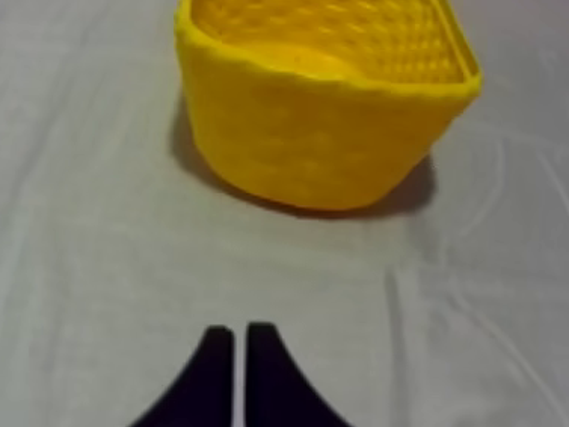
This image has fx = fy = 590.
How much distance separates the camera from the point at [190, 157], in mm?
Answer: Roughly 380 millimeters.
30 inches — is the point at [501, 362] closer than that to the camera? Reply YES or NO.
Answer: YES
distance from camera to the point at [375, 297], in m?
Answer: 0.332 meters.
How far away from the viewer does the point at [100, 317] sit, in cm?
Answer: 28.5 centimeters, roughly.
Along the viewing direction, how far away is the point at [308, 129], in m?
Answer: I'd say 0.307 meters.
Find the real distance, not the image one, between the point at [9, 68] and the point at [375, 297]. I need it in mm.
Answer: My estimate is 320 millimeters.
